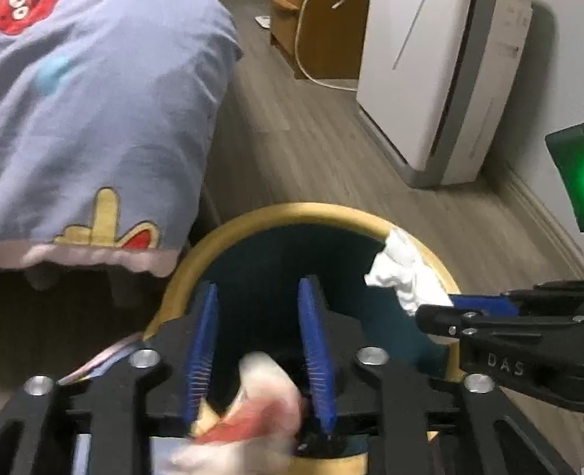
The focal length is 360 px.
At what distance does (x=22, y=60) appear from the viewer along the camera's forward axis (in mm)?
200

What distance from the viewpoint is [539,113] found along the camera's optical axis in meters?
0.68

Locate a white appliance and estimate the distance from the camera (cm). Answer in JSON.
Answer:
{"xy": [440, 63], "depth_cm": 62.3}

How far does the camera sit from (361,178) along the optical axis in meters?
0.85

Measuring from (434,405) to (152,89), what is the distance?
0.750 ft

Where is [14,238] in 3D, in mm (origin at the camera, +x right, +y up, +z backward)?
(-218, -6, -221)

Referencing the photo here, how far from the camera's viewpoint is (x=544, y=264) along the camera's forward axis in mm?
698

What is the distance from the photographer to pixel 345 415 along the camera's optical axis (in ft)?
0.22

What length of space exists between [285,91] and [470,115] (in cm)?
66.2

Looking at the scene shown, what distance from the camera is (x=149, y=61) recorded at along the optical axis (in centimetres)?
20.8

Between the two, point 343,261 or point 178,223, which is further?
point 343,261

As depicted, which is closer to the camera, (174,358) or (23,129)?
(174,358)

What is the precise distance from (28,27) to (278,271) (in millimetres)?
357

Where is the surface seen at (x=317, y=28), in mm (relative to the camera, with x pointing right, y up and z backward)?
(102, 714, -1081)

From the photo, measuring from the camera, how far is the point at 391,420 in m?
0.06

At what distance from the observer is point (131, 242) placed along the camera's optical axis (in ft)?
0.68

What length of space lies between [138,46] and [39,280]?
1.060 ft

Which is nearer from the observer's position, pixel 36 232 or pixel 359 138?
pixel 36 232

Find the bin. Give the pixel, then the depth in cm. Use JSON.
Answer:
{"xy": [191, 266], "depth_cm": 30.1}

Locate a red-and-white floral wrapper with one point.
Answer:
(243,428)
